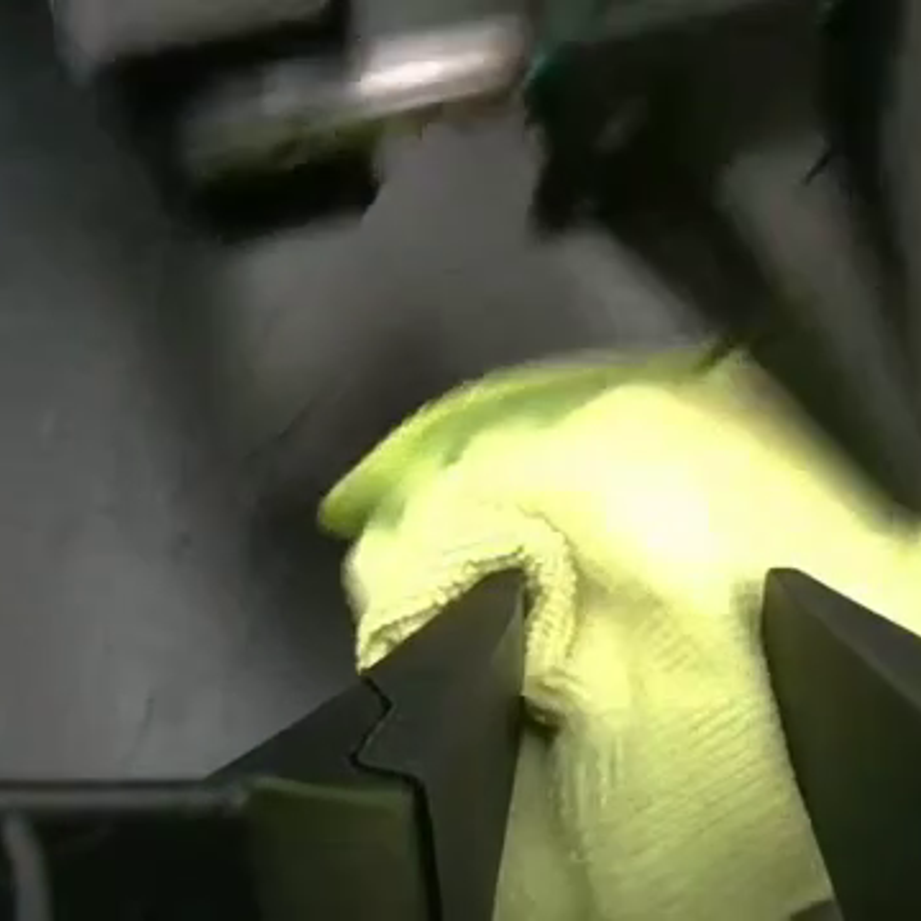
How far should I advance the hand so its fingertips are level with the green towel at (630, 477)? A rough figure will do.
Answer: 3 cm
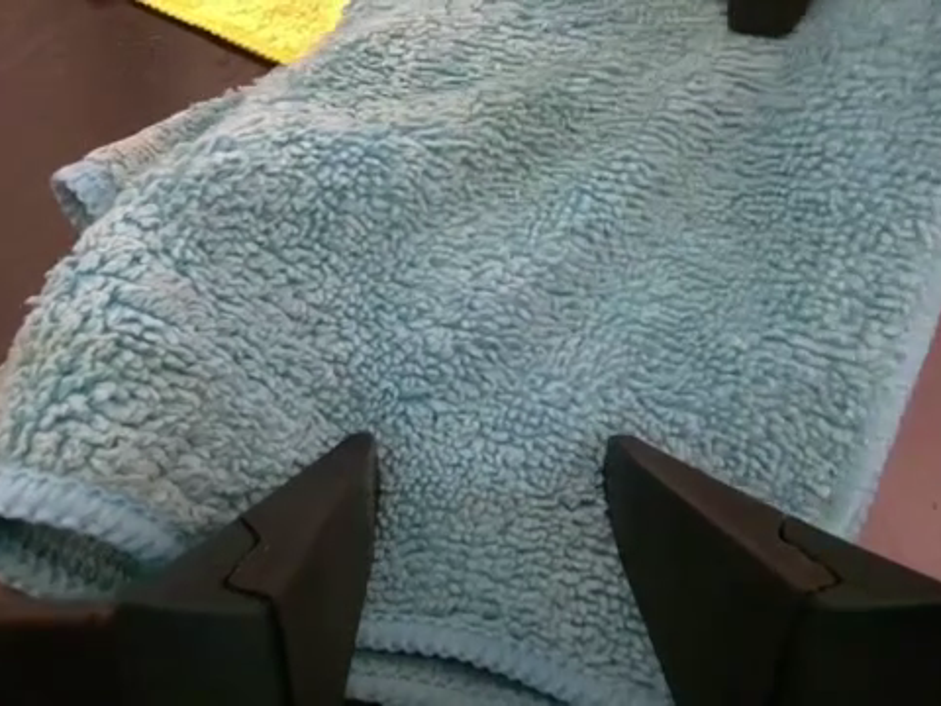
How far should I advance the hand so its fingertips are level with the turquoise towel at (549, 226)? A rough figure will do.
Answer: 3 cm
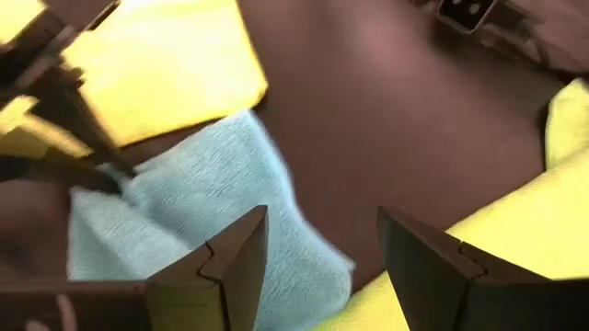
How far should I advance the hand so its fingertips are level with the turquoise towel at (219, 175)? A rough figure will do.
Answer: 9 cm
